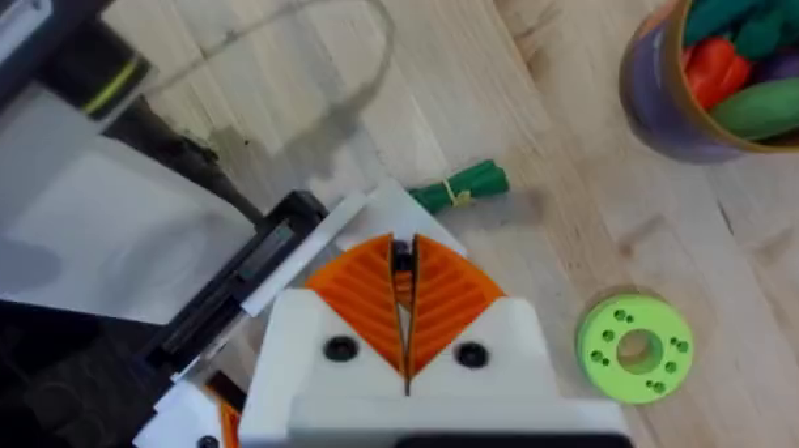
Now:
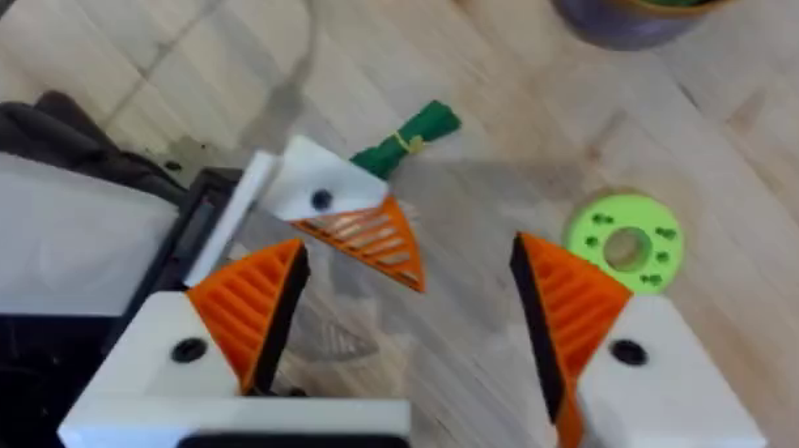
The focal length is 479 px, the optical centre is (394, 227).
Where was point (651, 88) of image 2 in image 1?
[694, 201]
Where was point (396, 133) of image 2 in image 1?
[446, 182]
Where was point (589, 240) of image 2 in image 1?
[605, 333]
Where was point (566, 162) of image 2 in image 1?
[598, 251]
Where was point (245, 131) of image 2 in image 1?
[291, 139]
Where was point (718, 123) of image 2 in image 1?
[747, 251]
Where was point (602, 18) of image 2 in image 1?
[674, 128]
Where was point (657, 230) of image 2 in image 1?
[671, 340]
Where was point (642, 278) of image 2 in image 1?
[647, 383]
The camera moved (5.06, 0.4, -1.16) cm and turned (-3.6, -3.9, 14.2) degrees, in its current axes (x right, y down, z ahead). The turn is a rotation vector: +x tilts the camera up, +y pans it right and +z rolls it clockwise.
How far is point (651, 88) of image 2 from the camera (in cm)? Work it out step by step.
In image 1: (694, 201)
Lens distortion: small
With the camera's turn undone = (694, 201) rotated by (3.6, 3.9, -14.2) degrees = (724, 88)
Parallax in x = 724 − 651 = 73 px
Pixels from centre = 724 − 394 = 330 px
Depth = (focal length × move right − pixels from centre × move ahead) ÷ parallax = (479 × 5.06 − 330 × (-1.16)) ÷ 73 = (2423.74 − (-382.8)) ÷ 73 = 2806.54 ÷ 73 = 38.4 cm
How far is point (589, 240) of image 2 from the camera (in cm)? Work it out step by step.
In image 1: (605, 333)
Lens distortion: small
With the camera's turn undone = (605, 333) rotated by (3.6, 3.9, -14.2) degrees = (660, 245)
Parallax in x = 660 − 589 = 71 px
Pixels from centre = 660 − 394 = 266 px
Depth = (focal length × move right − pixels from centre × move ahead) ÷ parallax = (479 × 5.06 − 266 × (-1.16)) ÷ 71 = (2423.74 − (-308.56)) ÷ 71 = 2732.3 ÷ 71 = 38.5 cm
